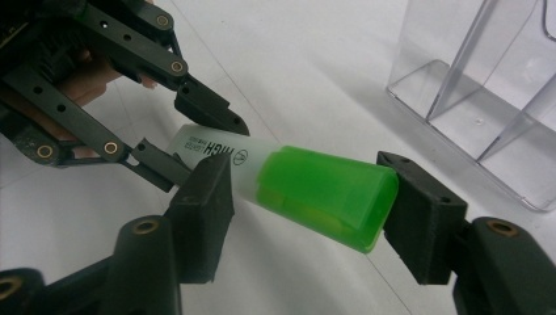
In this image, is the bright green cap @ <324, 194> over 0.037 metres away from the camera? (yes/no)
yes
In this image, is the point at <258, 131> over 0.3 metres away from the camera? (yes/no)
no
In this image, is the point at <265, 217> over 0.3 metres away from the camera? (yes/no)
no
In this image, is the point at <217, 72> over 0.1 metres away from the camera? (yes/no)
yes
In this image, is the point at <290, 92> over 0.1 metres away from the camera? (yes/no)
yes
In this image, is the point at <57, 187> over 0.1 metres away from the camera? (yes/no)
yes
